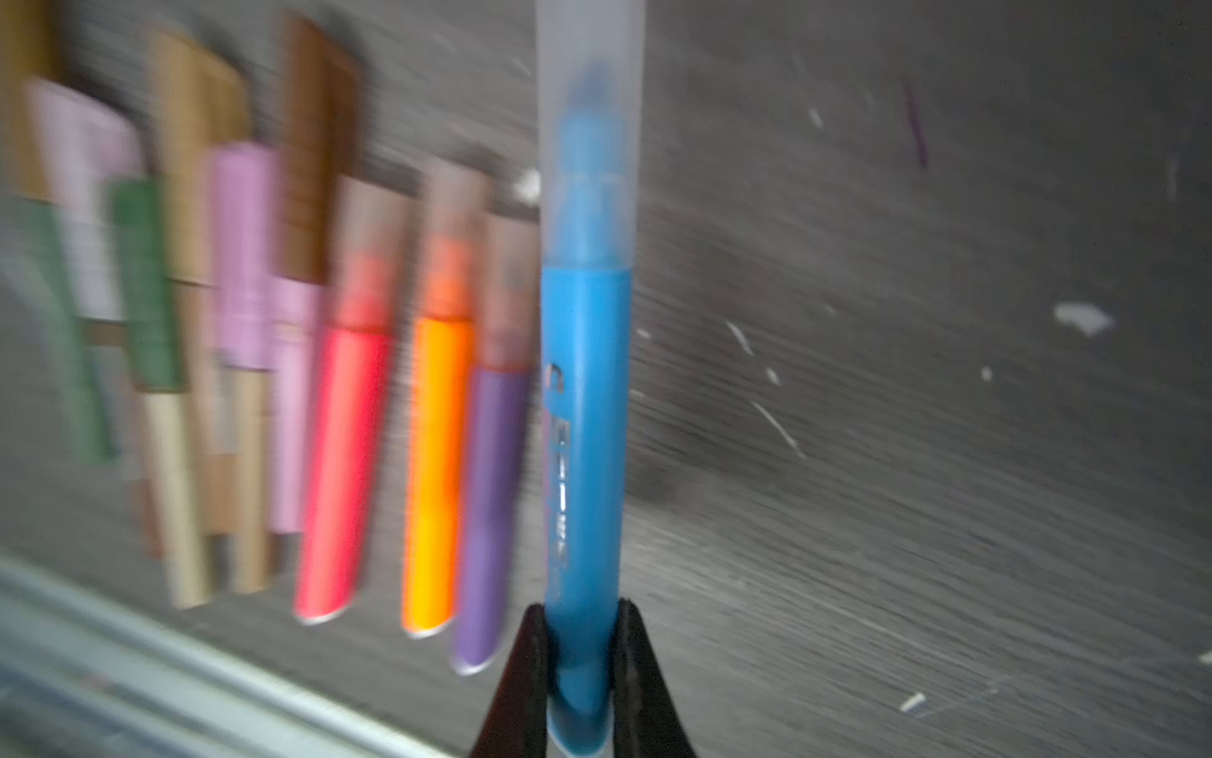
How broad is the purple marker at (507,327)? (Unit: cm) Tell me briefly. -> Around 1.6 cm across.
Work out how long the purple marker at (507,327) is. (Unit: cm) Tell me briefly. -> About 13.3 cm, I think.
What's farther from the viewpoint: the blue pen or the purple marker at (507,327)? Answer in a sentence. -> The purple marker is further away.
